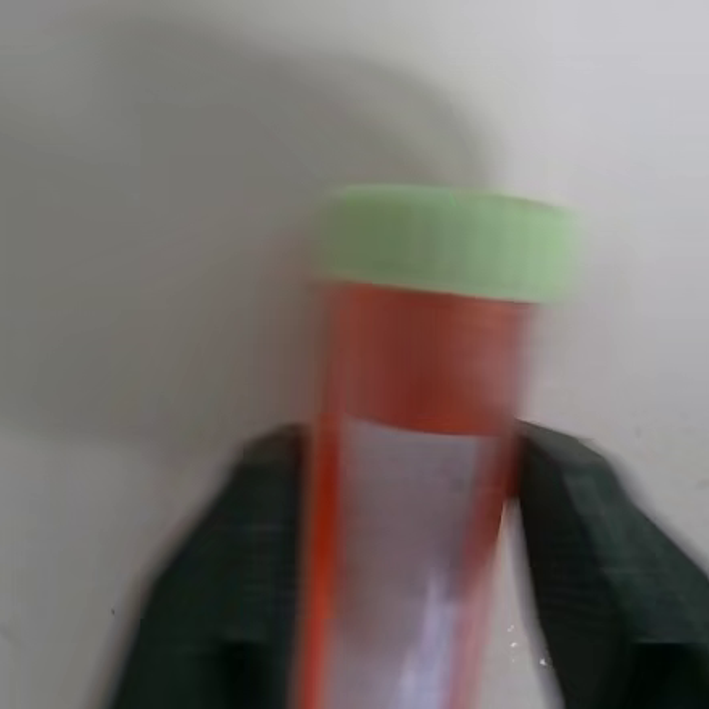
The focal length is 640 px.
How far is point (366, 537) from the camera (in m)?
0.094
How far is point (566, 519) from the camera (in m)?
0.077
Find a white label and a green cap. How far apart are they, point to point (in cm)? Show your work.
White label: pixel (408, 482), depth ≈ 9.2 cm
Green cap: pixel (440, 240), depth ≈ 8.5 cm
Difference across the image ≈ 3.4 cm
Depth difference = 9.2 - 8.5 = 0.7 cm
Total distance = sqrt(difference across the image^2 + depth difference^2) = sqrt(3.4^2 + 0.7^2) = 3.5 cm
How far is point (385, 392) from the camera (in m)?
0.089
